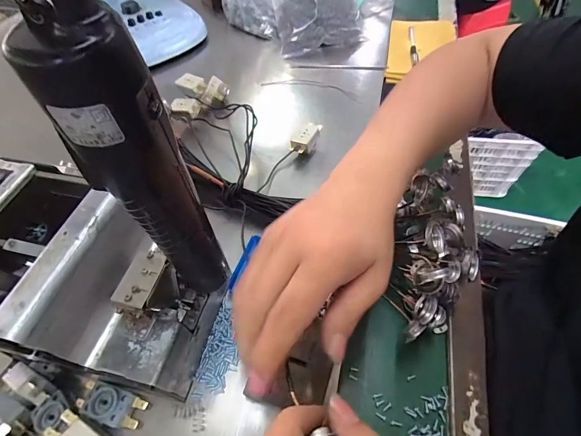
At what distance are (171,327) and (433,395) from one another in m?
0.245

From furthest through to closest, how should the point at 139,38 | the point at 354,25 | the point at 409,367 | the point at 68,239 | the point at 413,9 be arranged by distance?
the point at 413,9 → the point at 354,25 → the point at 139,38 → the point at 409,367 → the point at 68,239

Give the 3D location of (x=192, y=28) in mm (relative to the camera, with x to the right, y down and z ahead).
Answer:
(-185, -356, 611)

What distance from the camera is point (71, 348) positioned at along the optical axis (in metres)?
0.218

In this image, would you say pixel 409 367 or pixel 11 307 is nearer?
pixel 11 307

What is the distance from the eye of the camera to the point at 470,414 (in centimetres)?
28.8

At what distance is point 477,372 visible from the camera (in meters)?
0.307

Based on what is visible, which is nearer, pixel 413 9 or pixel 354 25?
pixel 354 25

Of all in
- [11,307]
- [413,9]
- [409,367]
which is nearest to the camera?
[11,307]

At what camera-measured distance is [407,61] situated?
70.0 centimetres

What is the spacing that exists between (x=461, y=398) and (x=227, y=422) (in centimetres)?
21.3

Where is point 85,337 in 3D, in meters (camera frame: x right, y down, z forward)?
(-0.144, 0.084, 0.229)

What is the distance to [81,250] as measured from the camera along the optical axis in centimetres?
21.3

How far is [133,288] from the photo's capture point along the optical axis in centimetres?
23.5

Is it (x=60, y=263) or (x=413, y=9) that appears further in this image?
(x=413, y=9)

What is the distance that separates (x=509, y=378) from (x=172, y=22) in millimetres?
718

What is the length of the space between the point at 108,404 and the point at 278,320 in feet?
0.672

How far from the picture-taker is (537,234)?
1.025 m

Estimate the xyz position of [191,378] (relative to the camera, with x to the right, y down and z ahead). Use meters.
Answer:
(-0.089, 0.145, 0.293)

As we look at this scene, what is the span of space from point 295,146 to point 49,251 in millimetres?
301

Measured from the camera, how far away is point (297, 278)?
0.569ft

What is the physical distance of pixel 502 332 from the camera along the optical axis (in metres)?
0.300

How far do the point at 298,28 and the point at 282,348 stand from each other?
602 mm
